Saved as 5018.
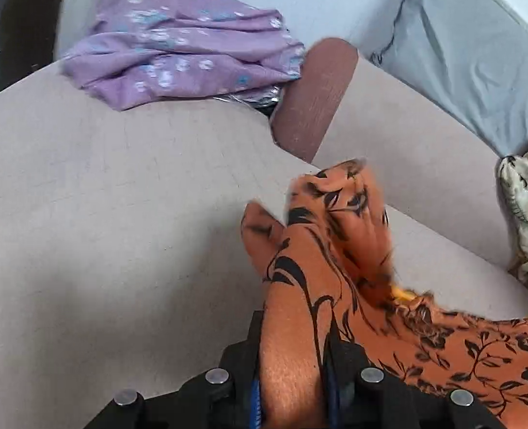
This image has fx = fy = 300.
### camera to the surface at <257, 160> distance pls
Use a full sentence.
The camera sees the surface at <257, 160> at a depth of 47.5 centimeters.

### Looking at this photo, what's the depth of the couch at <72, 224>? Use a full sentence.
In this image, the depth of the couch at <72, 224> is roughly 26.3 centimeters.

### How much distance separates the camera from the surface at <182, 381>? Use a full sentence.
The surface at <182, 381> appears at a camera distance of 20.4 centimeters.

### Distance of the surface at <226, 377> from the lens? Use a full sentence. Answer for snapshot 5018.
The surface at <226, 377> appears at a camera distance of 7.3 centimeters.

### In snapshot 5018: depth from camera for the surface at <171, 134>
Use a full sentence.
Measured from the camera, the surface at <171, 134> is 43.5 centimeters away.

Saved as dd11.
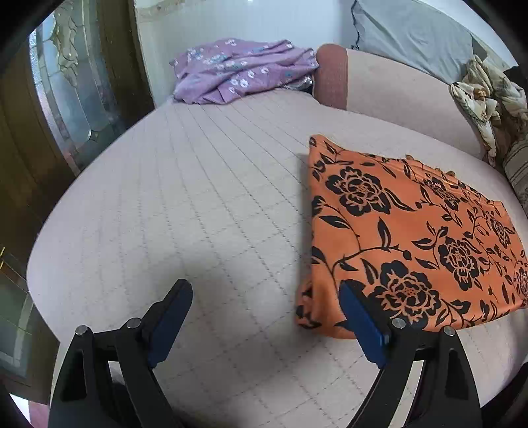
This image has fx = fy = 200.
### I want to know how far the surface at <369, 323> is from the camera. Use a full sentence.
The camera is separated from the surface at <369, 323> by 7.2 centimeters.

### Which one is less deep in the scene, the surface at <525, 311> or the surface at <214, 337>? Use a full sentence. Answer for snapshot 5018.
Comparing the surface at <525, 311> and the surface at <214, 337>, the smaller distance from the camera belongs to the surface at <214, 337>.

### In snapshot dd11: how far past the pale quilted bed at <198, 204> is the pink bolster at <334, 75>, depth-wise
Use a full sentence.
Relative to the pale quilted bed at <198, 204>, the pink bolster at <334, 75> is further back by 24.3 centimeters.

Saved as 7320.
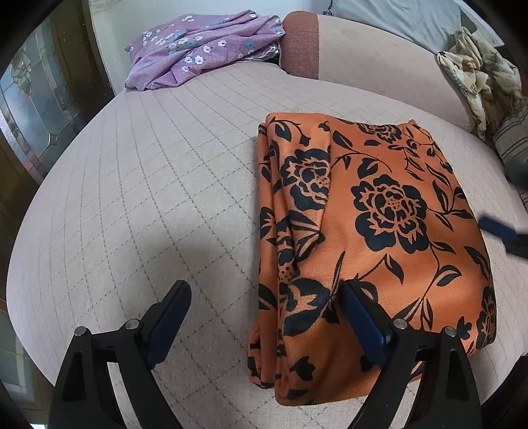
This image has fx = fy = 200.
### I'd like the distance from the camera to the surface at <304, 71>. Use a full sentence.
From where the picture was taken, the surface at <304, 71> is about 42.4 centimeters away.

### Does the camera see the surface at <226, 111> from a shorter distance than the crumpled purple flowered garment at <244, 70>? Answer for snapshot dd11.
Yes

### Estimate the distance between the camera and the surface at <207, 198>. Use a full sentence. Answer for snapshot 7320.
Along the camera's viewing axis, the surface at <207, 198> is 19.4 centimeters out.

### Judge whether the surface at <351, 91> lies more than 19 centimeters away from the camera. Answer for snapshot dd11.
Yes

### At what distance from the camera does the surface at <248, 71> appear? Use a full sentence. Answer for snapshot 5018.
In camera coordinates, the surface at <248, 71> has a depth of 52.4 centimeters.

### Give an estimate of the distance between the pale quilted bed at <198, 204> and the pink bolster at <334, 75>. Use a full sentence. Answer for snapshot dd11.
The direct distance between the pale quilted bed at <198, 204> and the pink bolster at <334, 75> works out to 56.0 centimeters.

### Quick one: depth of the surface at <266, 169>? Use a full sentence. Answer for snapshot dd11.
The camera is separated from the surface at <266, 169> by 24.7 centimeters.

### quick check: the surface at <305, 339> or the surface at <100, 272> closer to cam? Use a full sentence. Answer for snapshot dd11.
When the surface at <305, 339> and the surface at <100, 272> are compared by distance to the camera, the closer is the surface at <305, 339>.

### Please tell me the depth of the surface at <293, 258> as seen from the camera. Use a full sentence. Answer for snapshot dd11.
The camera sees the surface at <293, 258> at a depth of 16.7 centimeters.

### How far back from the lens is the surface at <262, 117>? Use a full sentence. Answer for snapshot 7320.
The picture puts the surface at <262, 117> at a depth of 27.0 centimeters.

